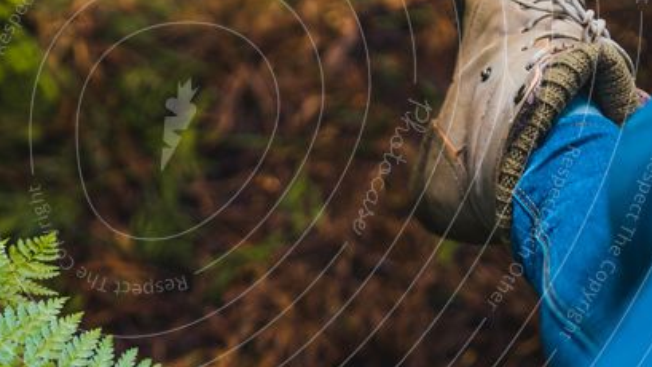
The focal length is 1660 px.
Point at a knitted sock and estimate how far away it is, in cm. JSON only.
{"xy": [555, 99], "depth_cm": 108.9}
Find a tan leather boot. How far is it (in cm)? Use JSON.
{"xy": [518, 40], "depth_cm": 117.5}
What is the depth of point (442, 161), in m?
1.174
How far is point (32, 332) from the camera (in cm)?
96.7
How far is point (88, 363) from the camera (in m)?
0.970
